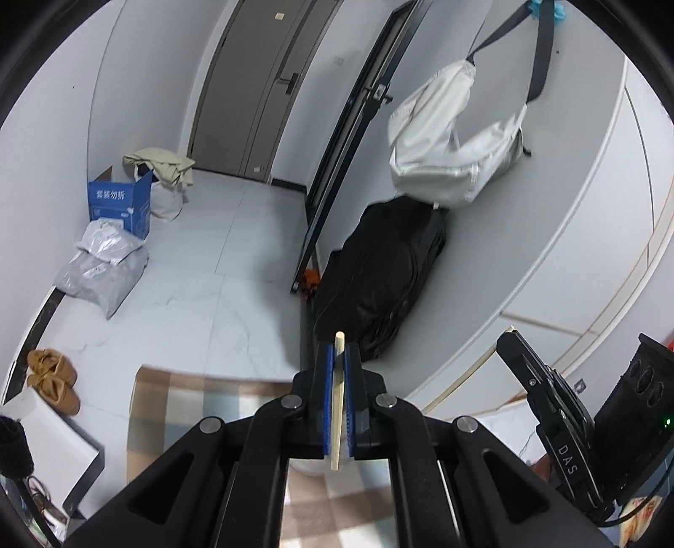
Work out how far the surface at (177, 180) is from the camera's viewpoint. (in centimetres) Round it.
116cm from the camera.

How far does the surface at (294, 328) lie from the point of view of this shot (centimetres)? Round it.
112cm.

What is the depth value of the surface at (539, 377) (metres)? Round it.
Approximately 0.12m.

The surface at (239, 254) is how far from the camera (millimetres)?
Close to 1351mm.

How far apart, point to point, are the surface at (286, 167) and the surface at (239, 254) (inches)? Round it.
About 51in, straight-line.

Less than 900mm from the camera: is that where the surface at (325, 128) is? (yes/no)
no

